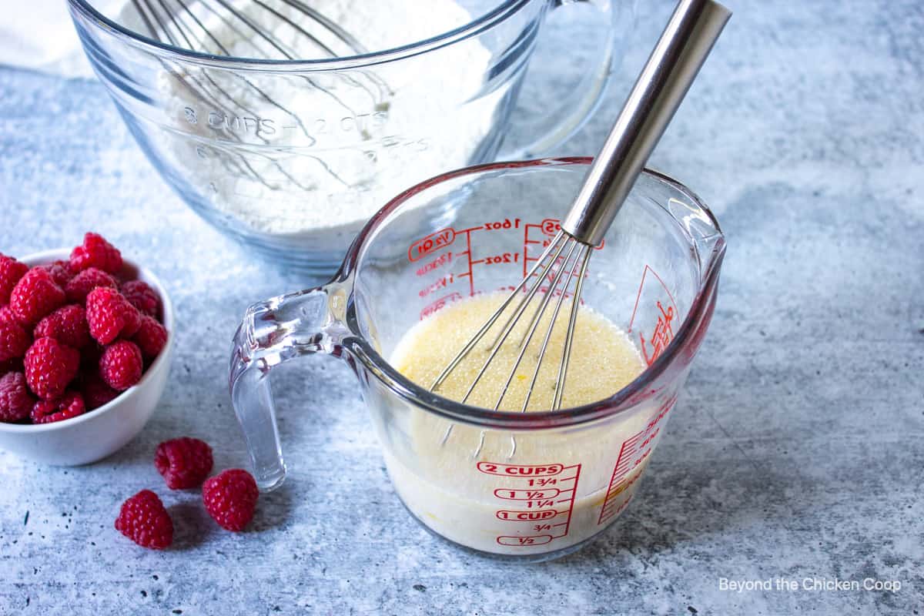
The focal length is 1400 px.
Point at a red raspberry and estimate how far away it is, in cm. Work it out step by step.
Position in the image: (50, 367)
Edge pixels: (42, 399), (57, 341)
Apparent size = sqrt((57 - 42)**2 + (399 - 341)**2) = 60 px
Actual size ~ 2.2 cm
Distance from the camera = focal length * actual size / apparent size = 1400 * 2.2 / 60 = 51.3 cm
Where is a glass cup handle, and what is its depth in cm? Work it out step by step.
Position in the image: (272, 349)
Edge pixels: (257, 484), (306, 290)
Apparent size = sqrt((306 - 257)**2 + (484 - 290)**2) = 200 px
Actual size ~ 6.8 cm
Distance from the camera = focal length * actual size / apparent size = 1400 * 6.8 / 200 = 47.6 cm
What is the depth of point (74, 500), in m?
0.54
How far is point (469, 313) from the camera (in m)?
0.56
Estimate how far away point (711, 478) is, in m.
0.54
